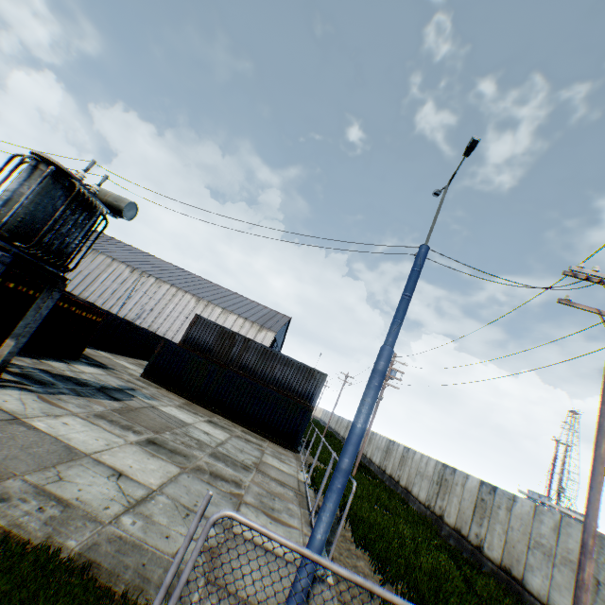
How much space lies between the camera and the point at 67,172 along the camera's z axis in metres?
9.27

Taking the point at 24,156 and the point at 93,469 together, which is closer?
the point at 93,469

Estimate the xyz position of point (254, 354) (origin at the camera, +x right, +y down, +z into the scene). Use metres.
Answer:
(-3.93, 4.24, 24.89)

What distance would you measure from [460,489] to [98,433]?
18082 mm

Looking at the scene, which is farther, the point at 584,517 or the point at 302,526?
the point at 302,526

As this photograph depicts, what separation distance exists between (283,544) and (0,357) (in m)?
11.2

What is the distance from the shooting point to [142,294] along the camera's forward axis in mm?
51125

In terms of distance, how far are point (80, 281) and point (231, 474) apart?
177 feet

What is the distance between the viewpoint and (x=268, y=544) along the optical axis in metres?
7.33

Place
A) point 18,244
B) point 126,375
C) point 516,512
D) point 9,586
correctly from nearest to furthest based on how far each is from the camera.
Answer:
point 9,586 < point 18,244 < point 516,512 < point 126,375

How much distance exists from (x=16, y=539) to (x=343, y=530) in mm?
10014

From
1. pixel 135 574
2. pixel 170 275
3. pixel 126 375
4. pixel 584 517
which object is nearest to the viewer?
pixel 135 574

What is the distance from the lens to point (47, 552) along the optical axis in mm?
4461

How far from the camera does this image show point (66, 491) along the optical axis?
5.77 metres

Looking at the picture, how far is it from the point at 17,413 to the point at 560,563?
1756 centimetres

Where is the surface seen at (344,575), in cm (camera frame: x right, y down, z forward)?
(38, 247, 274)

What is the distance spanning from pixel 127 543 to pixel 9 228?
8787mm

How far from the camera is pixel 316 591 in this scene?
6348mm

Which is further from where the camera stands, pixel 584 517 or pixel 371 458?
pixel 371 458

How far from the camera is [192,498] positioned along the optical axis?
7766mm

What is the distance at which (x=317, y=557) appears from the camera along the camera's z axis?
109 inches

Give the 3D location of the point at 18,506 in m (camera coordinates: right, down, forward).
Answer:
(-4.57, 3.28, 4.86)

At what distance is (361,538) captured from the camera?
403 inches
